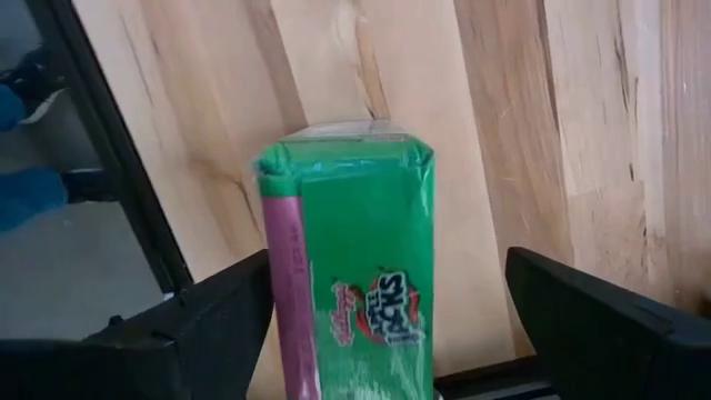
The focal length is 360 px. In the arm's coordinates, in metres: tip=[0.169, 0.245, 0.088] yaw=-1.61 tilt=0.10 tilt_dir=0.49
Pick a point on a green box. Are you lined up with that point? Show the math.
Green box: at (356, 290)
Going straight down, the gripper lands at: (397, 262)
Error right in the picture ~ -0.011 m
Error up in the picture ~ 0.005 m (measured in the arm's xy plane; from this camera angle, the point appears below the landing spot)
Picture right, in the arm's axes = (cos(yaw), sin(yaw)) = (cos(-1.61), sin(-1.61)) = (-0.039, -0.999)
Picture up, in the arm's axes = (-sin(yaw), cos(yaw)) = (0.999, -0.039)
Move = error right * picture right + error up * picture up = -0.011 * (-0.039, -0.999) + 0.005 * (0.999, -0.039) = (0.005, 0.011) m
Target = tip + move = (0.169, 0.245) + (0.005, 0.011) = (0.174, 0.256) m
Distance to move = sqrt(0.005**2 + 0.011**2) = 0.012 m
Lined up (within 0.02 m)? 0.012 < 0.02, so yes
